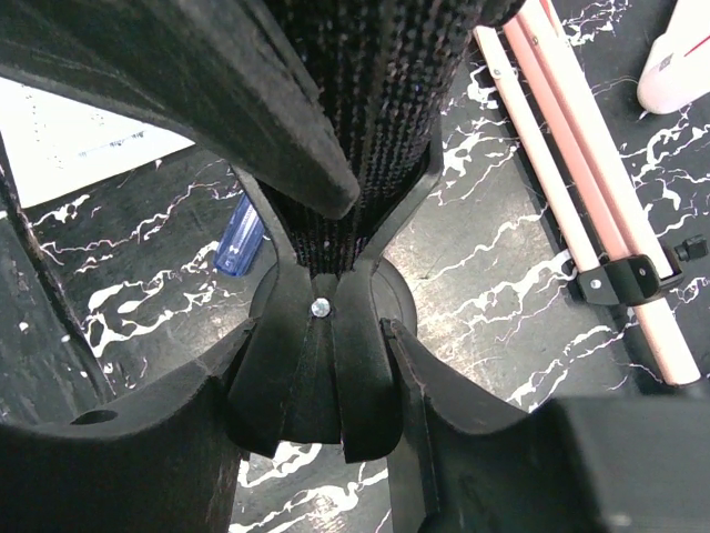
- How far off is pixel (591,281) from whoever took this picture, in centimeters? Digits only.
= 30.9
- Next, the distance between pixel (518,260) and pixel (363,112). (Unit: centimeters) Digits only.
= 27.9
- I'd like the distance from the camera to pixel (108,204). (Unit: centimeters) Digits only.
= 32.2
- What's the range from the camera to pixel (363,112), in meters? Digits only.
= 0.072
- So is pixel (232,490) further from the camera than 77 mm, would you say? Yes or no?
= Yes
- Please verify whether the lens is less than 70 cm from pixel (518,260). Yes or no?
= Yes
